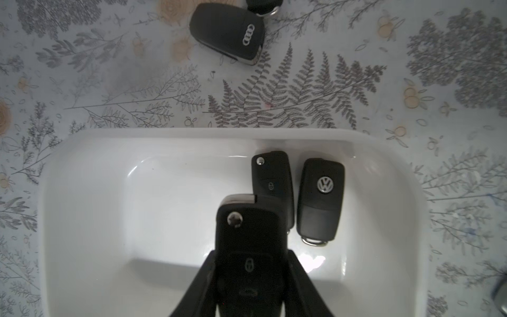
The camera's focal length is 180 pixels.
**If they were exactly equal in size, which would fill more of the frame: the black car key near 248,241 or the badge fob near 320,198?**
the black car key

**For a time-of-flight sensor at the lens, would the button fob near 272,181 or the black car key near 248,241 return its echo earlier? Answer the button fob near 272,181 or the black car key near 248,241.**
the black car key

